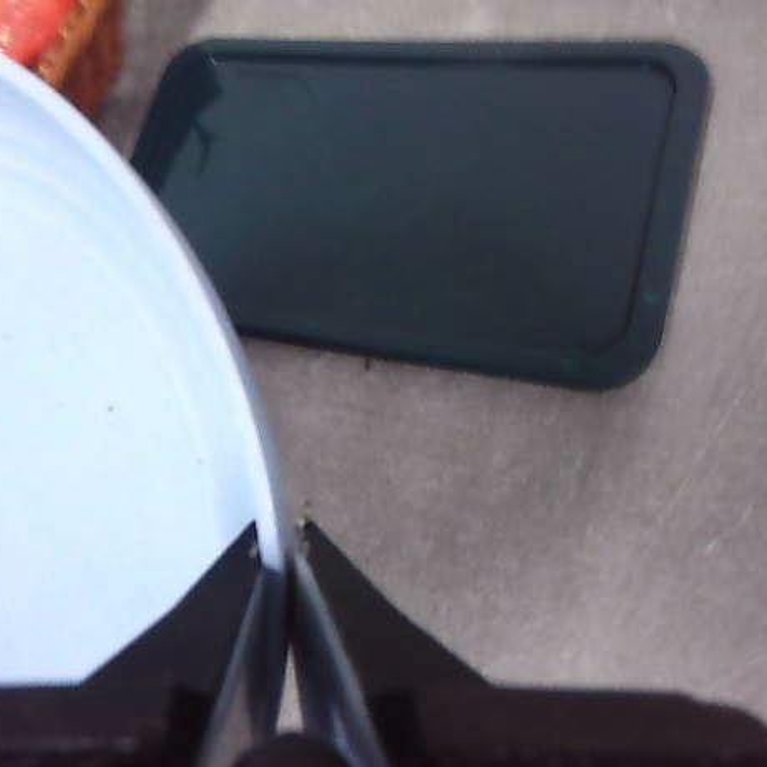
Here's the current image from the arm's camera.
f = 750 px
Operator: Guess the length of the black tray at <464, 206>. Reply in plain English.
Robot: That's around 27.0 centimeters.
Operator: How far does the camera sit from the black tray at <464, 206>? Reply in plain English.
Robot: About 33.6 centimeters.
